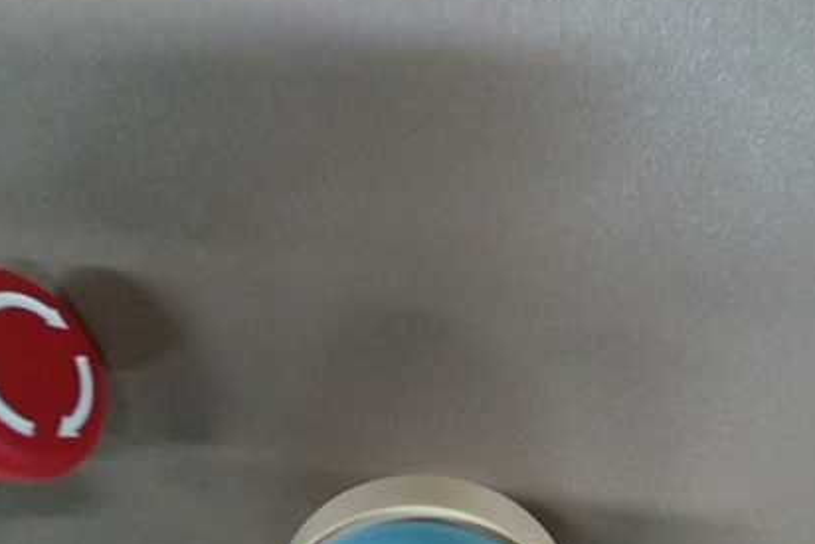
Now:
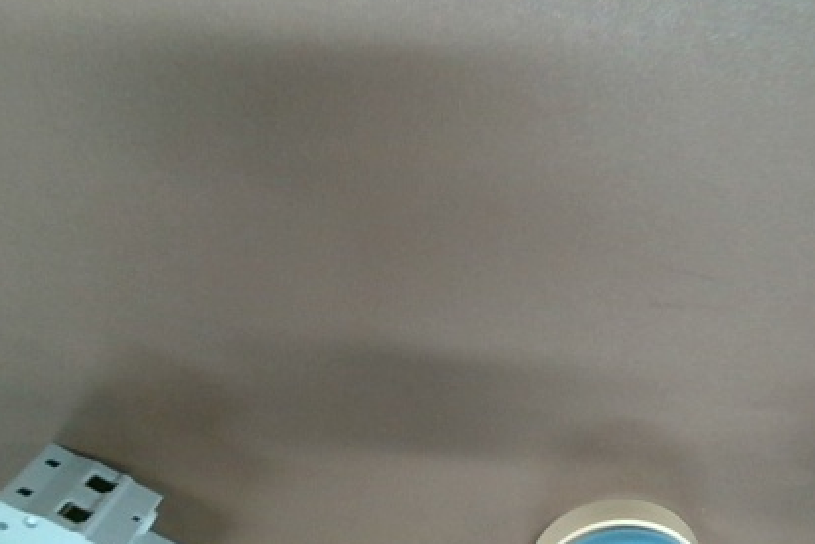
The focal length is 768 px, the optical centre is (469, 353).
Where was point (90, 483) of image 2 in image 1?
out of view
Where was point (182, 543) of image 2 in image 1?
out of view
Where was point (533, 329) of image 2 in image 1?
out of view
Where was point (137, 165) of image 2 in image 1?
out of view
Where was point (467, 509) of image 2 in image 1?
out of view
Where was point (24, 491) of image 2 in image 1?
out of view
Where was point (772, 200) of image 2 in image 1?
out of view
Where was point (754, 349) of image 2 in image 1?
out of view
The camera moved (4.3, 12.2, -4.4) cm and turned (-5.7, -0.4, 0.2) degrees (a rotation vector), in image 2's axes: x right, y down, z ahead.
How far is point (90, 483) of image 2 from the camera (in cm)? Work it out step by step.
In image 1: out of view, so can't triangulate
Depth ≈ 26.1 cm
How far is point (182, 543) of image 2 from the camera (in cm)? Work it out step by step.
In image 1: out of view, so can't triangulate
Depth ≈ 28.0 cm
